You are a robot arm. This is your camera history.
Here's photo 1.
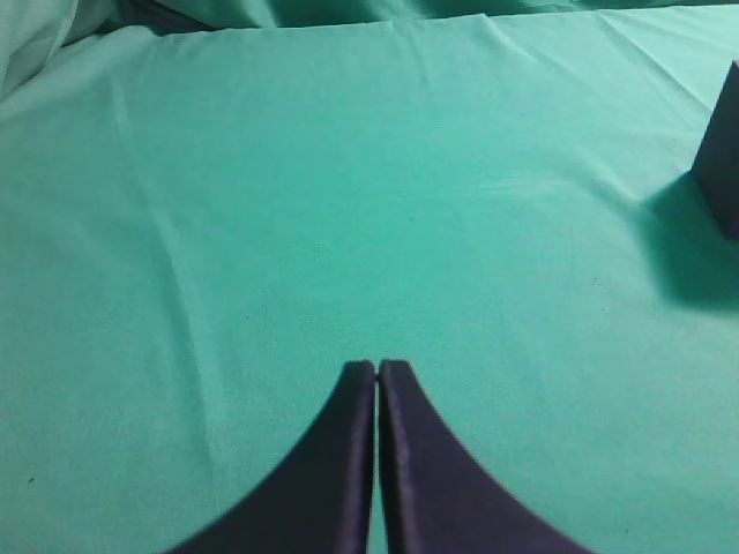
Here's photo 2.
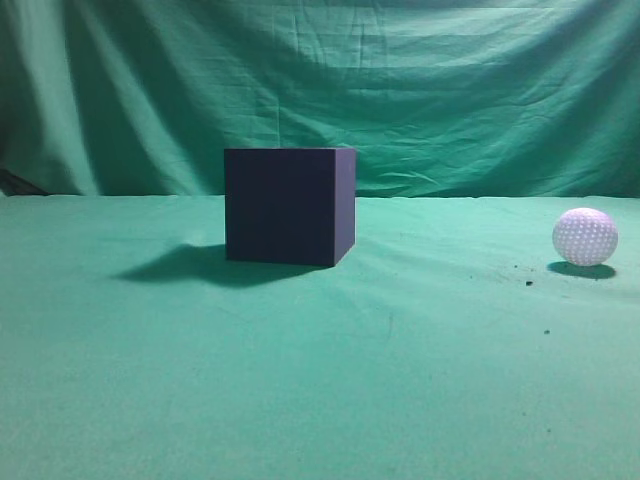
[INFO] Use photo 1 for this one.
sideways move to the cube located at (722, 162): Right: 21.3 centimeters
